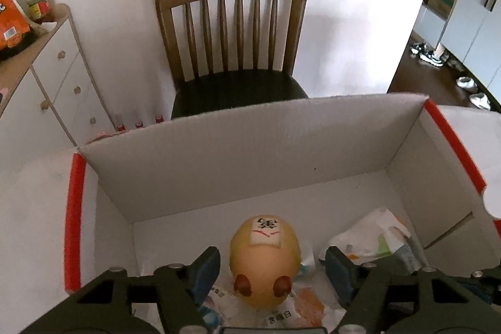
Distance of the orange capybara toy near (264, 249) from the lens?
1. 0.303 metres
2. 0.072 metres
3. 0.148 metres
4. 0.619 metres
3
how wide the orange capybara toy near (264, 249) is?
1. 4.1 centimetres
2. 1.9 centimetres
1
